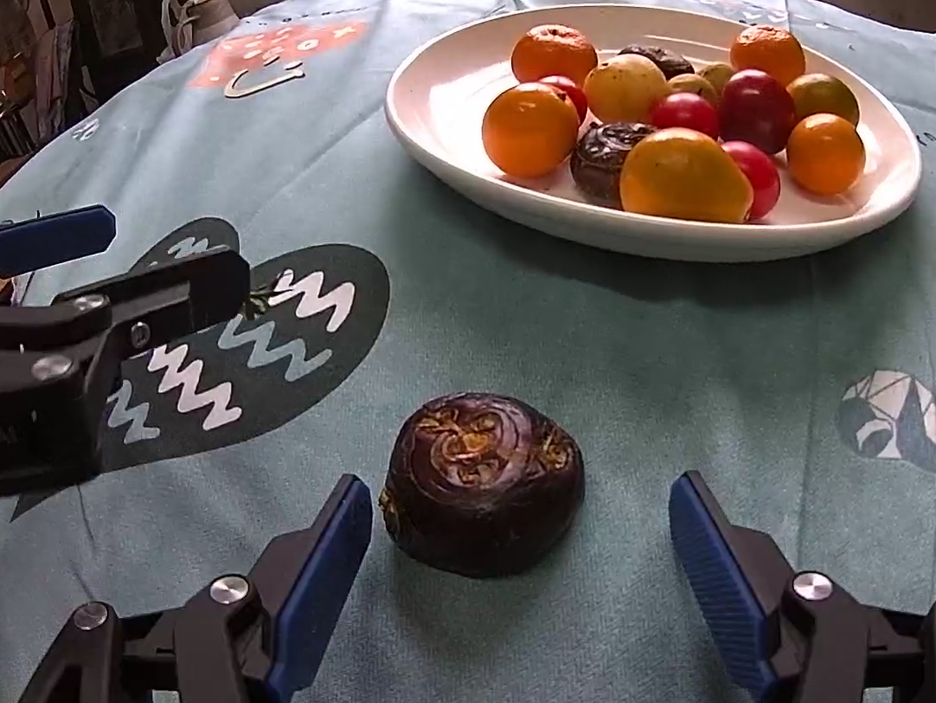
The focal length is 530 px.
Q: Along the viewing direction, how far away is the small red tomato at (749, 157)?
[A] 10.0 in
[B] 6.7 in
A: B
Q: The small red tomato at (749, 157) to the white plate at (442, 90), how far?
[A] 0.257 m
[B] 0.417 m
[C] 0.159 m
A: C
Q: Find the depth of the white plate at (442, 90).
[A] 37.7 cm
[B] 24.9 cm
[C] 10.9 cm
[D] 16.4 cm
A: B
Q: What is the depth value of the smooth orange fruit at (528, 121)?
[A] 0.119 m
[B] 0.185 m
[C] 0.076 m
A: B
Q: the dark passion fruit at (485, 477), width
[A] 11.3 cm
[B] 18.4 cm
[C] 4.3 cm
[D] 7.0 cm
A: C
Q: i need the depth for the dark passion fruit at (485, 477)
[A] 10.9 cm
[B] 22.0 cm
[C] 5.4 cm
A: A
